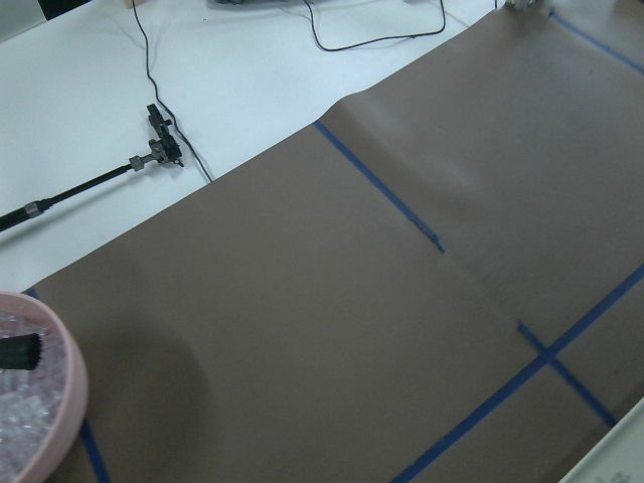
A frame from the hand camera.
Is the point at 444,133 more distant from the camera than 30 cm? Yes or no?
Yes.
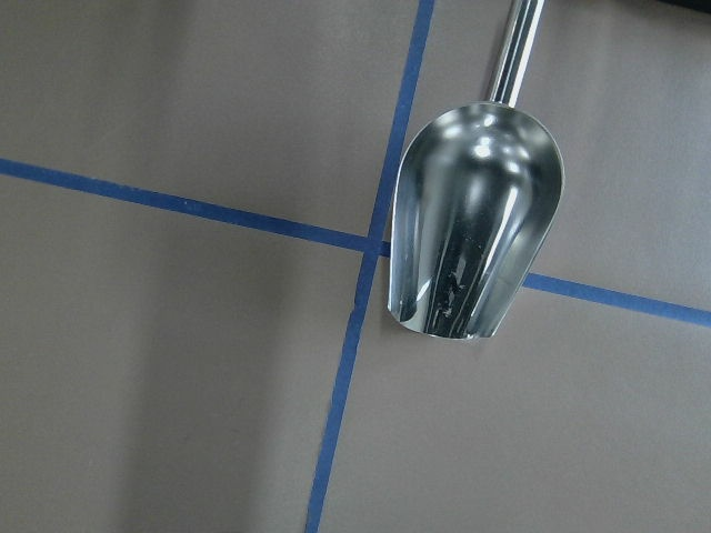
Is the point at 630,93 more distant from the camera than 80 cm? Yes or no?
No.
